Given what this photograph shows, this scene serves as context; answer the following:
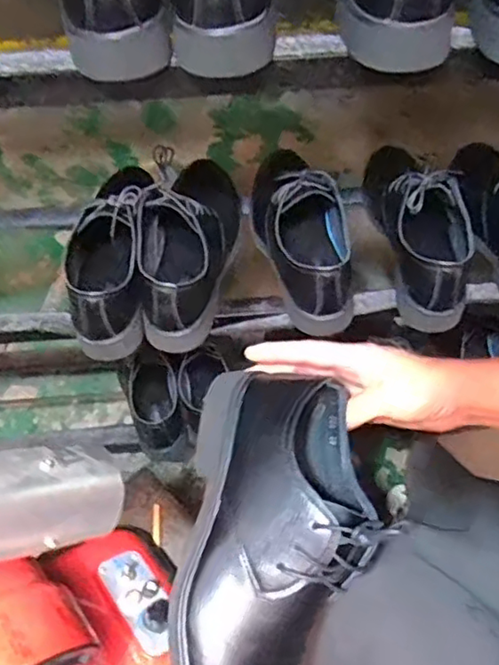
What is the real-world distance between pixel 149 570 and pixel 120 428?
1.234 feet

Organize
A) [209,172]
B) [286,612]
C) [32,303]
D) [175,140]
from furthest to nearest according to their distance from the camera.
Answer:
[175,140] → [32,303] → [209,172] → [286,612]

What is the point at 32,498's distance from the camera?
0.324 metres

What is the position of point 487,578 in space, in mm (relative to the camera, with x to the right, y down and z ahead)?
(194, 200, 484)

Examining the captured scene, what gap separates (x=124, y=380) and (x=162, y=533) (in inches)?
13.28

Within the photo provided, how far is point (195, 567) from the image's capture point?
0.392 metres

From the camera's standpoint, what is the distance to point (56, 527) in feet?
1.106

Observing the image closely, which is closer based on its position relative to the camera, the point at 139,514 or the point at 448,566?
the point at 448,566

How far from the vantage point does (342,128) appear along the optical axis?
1.514 m

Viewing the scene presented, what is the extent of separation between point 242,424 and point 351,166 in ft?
4.398

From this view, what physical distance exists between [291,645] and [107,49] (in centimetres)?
43.1

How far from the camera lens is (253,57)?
1.509 ft

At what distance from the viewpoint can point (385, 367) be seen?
0.432 meters

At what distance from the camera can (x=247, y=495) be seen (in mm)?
397

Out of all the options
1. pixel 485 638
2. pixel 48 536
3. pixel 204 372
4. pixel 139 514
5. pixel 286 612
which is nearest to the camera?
pixel 48 536

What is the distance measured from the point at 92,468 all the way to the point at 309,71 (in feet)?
1.112

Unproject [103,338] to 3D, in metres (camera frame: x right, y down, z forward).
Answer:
(-0.156, 0.007, 0.672)

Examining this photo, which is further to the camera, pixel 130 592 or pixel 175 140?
pixel 175 140

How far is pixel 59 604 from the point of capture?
0.470m

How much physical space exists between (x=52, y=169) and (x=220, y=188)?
923 mm

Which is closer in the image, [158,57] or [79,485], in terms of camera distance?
[79,485]

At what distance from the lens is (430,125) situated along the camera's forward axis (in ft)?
4.803

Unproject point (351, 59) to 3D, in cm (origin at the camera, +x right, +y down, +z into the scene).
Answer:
(7.7, -20.3, 47.5)
